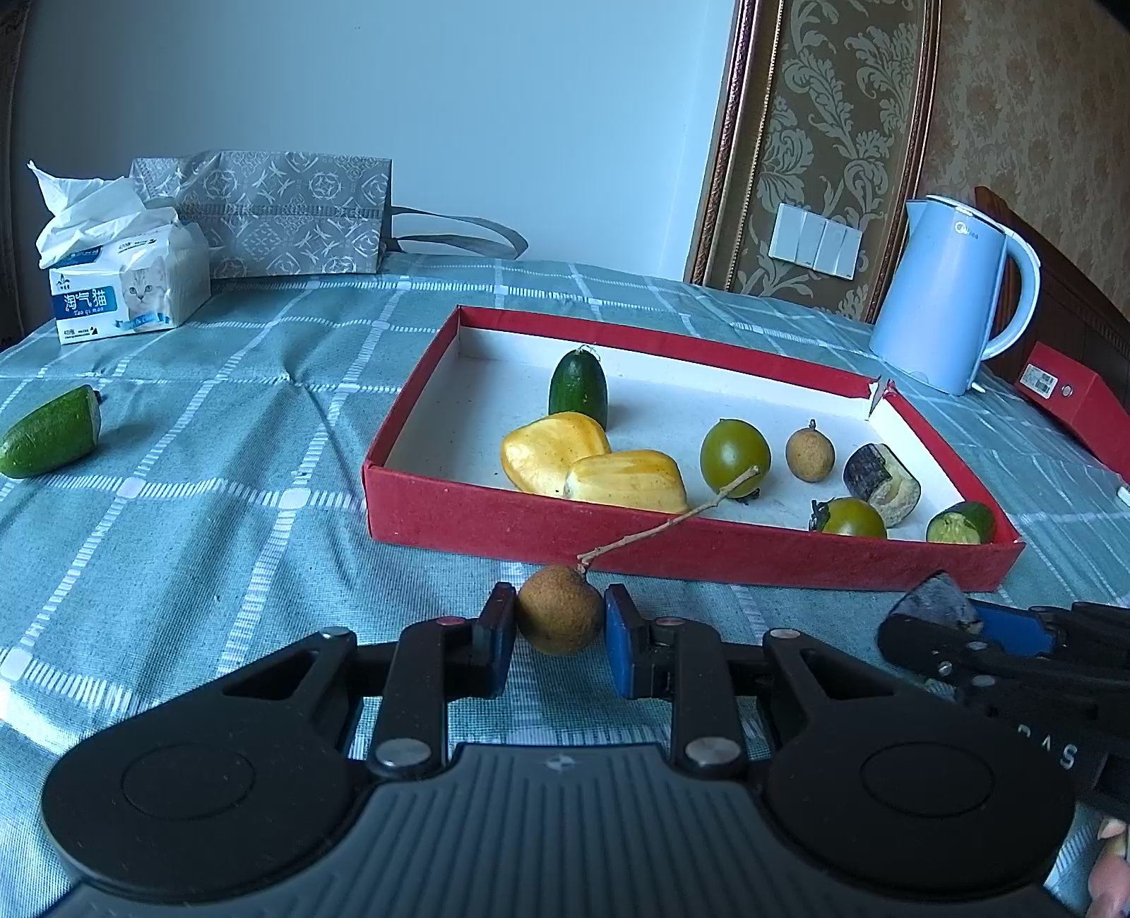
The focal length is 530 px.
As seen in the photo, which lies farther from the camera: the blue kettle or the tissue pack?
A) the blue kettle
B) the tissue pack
A

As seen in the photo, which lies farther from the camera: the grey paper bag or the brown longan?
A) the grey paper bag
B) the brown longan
A

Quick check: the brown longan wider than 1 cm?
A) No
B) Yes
B

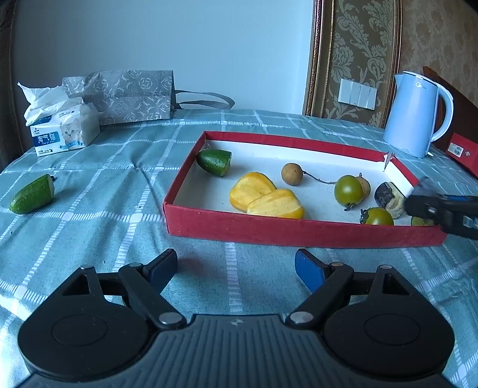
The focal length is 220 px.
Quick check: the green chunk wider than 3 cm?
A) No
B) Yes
B

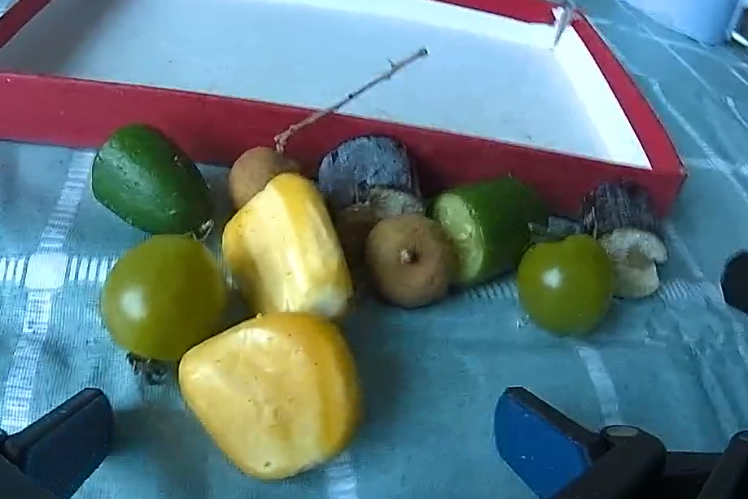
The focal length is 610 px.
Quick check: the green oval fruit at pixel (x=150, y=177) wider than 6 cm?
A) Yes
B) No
B

